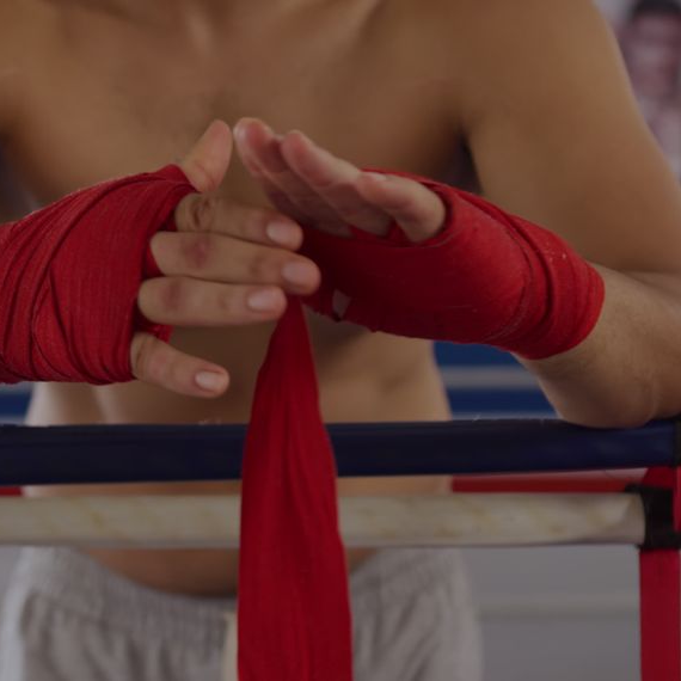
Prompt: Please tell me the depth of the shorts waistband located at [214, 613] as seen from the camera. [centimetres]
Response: 134.5 centimetres

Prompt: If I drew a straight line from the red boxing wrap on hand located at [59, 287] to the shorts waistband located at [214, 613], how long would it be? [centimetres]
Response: 46.5 centimetres

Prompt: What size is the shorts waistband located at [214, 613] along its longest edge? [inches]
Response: 12.3 inches

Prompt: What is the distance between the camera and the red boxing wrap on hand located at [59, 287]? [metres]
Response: 0.936 metres

